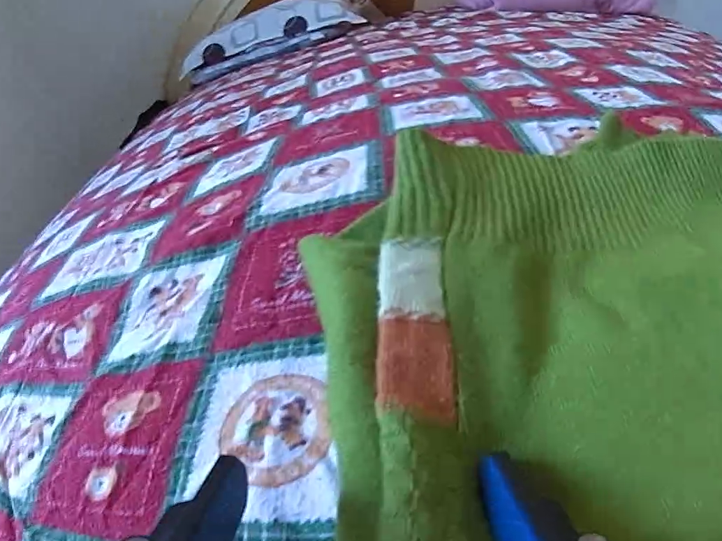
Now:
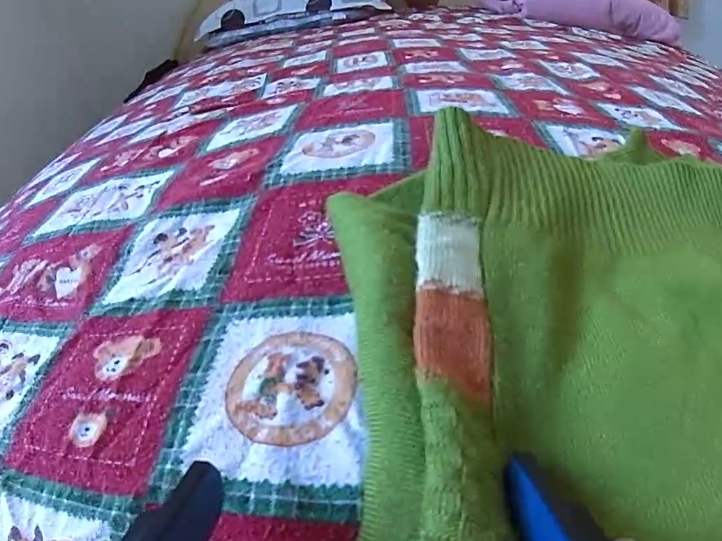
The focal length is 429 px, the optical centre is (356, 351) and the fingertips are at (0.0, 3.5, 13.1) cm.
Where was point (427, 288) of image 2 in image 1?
[388, 318]
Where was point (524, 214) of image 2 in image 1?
[488, 226]
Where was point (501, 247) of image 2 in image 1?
[464, 264]
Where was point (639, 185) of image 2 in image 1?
[613, 172]
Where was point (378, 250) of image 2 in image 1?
[343, 289]
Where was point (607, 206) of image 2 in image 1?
[578, 202]
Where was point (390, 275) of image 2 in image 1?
[354, 314]
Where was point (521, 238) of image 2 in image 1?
[485, 252]
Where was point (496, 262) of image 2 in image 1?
[458, 281]
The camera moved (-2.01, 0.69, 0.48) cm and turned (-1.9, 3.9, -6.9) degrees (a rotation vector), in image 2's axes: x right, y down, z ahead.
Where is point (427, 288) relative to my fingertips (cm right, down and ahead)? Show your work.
Same point in image 1: (388, 318)
Lens distortion: small
With the camera's turn undone = (388, 318) rotated by (1.9, -3.9, 6.9) degrees = (363, 306)
Shift in x = 363 - 427 = -64 px
Pixels from centre = 363 - 356 = 7 px
Depth = (focal length * move right - pixels from centre * move ahead) / shift = (429 * (-2.01) - 7 * 0.48) / (-64) = (-862.29 - 3.36) / (-64) = -865.65 / (-64) = 13.5 cm
Right of the camera = (x - centre x) * depth / focal length = (427 - 356) * 13.5 / 429 = 2.2 cm
Down from the camera = (y - centre y) * depth / focal length = (288 - 351) * 13.5 / 429 = -2.0 cm
Offset = (right, down, depth) - fingertips = (2.2, -2.0, 13.5) - (0.0, 3.5, 13.1) = (2.2, -5.5, 0.4) cm
Is that point where the fingertips would close? no
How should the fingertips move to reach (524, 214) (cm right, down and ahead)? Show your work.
Same point in image 1: (488, 226)
Lens distortion: too large to triangulate
Depth: about 15.6 cm
Right of the camera: about 6.7 cm
Down from the camera: about -5.5 cm
Offset = (right, down, depth) - fingertips = (6.7, -5.5, 15.6) - (0.0, 3.5, 13.1) = (6.7, -9.0, 2.5) cm
Is that point where the fingertips would close? no
